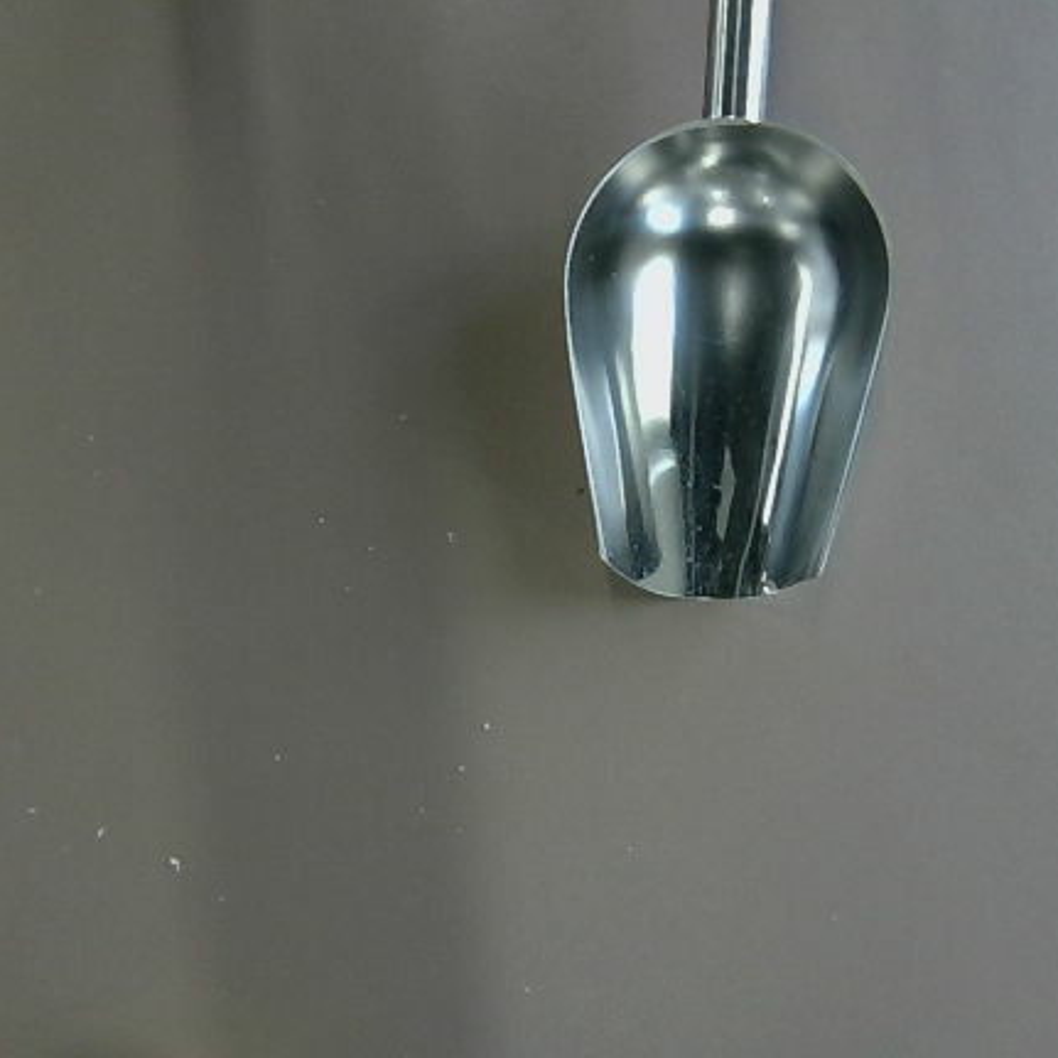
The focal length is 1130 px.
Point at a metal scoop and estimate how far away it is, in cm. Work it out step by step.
Pixel: (727, 386)
Endpoints: (570, 239), (884, 239)
Size in pixels = 884 − 570 = 314 px
Real size ≈ 9.2 cm
Distance = focal length × real size / size in pixels = 1130 × 9.2 / 314 = 33.1 cm
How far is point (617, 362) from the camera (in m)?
0.348
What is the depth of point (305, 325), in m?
0.379
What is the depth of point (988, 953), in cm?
36.5
